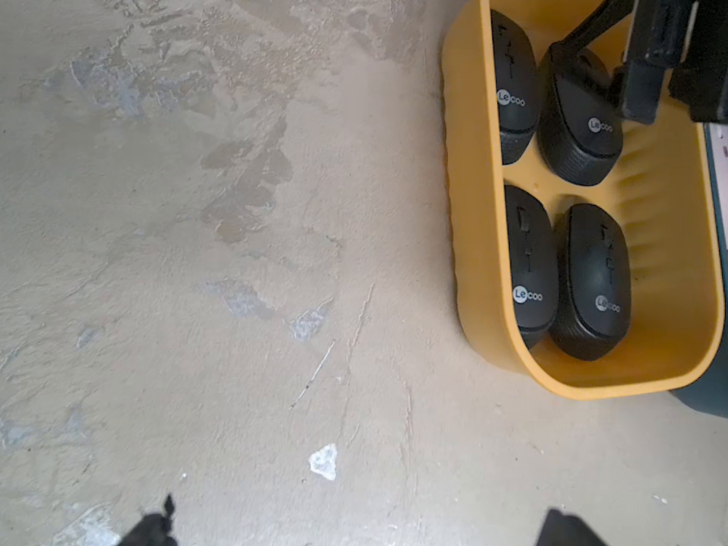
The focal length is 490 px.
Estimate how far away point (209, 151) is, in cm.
26.0
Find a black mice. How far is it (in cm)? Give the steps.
Position in the image: (590, 323)
Endpoints: (588, 360), (598, 208)
Size in the image = sqrt((598 - 588)**2 + (360 - 208)**2) = 152 px
True size ~ 9.3 cm
Depth = focal length * true size / size in the image = 490 * 9.3 / 152 = 30.0 cm
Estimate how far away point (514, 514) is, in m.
0.30
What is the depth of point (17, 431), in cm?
21.3
